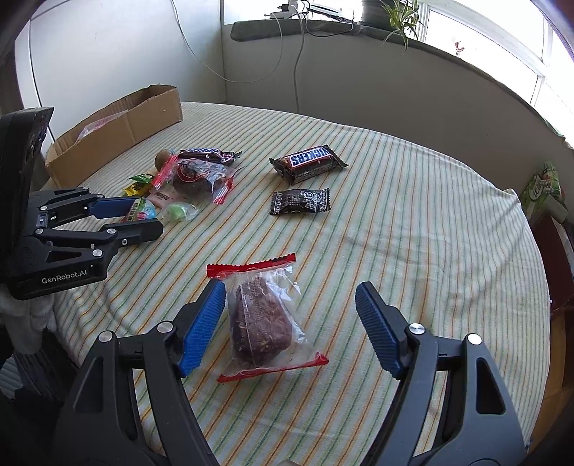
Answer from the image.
From where this photo was taken, how far away is the cardboard box seen at x=154, y=107?
A) 0.432 m
B) 0.162 m
C) 0.264 m
Answer: C) 0.264 m
From where this photo was taken, how far away is the small black wrapper seen at x=311, y=201?
A) 0.186 m
B) 0.375 m
Answer: A) 0.186 m
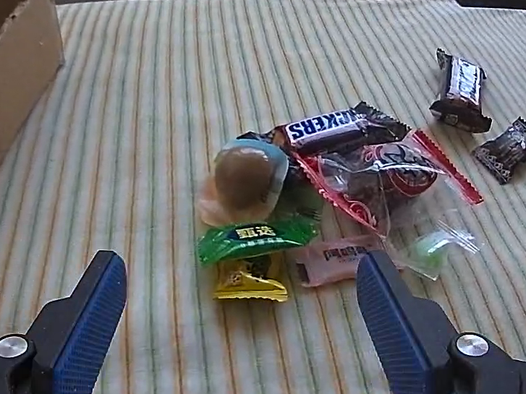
From where this photo was taken, how far away is the round brown sweet seen at x=244, y=173?
A) 0.193 m
B) 0.136 m
C) 0.096 m
Answer: A) 0.193 m
From where this photo was taken, how far away is the dark pastry packet seen at x=517, y=143?
A) 0.232 m
B) 0.391 m
Answer: A) 0.232 m
